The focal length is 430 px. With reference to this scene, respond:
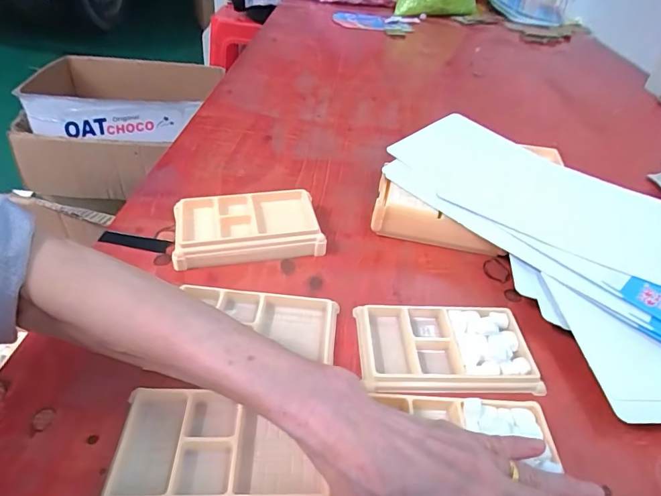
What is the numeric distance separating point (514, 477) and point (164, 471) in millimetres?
201

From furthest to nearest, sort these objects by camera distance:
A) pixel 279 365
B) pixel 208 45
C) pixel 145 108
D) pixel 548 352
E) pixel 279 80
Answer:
1. pixel 208 45
2. pixel 145 108
3. pixel 279 80
4. pixel 548 352
5. pixel 279 365

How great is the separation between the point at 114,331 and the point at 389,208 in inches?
10.57

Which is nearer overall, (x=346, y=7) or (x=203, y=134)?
(x=203, y=134)

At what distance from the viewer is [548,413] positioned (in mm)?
308

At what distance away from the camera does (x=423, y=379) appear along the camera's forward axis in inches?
12.21

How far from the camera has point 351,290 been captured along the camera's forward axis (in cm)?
38.5

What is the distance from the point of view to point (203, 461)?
0.264 meters

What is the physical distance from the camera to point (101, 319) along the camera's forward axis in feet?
0.764

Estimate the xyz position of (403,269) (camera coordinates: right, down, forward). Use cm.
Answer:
(7.0, 2.0, 40.9)

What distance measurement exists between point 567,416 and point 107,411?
0.322 m

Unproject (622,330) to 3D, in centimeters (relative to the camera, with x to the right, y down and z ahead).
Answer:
(23.1, 6.5, 33.6)

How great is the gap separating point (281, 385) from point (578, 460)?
0.212 metres

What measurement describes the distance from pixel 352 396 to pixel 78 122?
141.2 centimetres

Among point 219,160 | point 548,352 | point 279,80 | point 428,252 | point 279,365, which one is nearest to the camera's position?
point 279,365

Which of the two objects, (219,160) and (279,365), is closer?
(279,365)

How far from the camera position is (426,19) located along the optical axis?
129.4cm

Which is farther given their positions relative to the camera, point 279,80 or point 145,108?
point 145,108

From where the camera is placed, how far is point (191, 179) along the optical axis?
0.510m

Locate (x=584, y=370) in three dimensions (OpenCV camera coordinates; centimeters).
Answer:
(19.7, 9.5, 33.0)

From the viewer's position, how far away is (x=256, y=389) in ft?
0.723

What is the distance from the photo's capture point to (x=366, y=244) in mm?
435

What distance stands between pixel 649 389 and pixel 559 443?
3.09 inches
